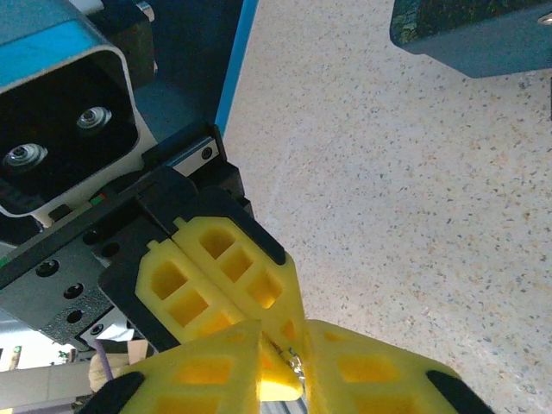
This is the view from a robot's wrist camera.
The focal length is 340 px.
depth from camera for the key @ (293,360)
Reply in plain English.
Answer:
Roughly 0.101 m.
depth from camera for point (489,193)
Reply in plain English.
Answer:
Roughly 0.210 m.
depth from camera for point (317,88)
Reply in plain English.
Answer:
Roughly 0.378 m.
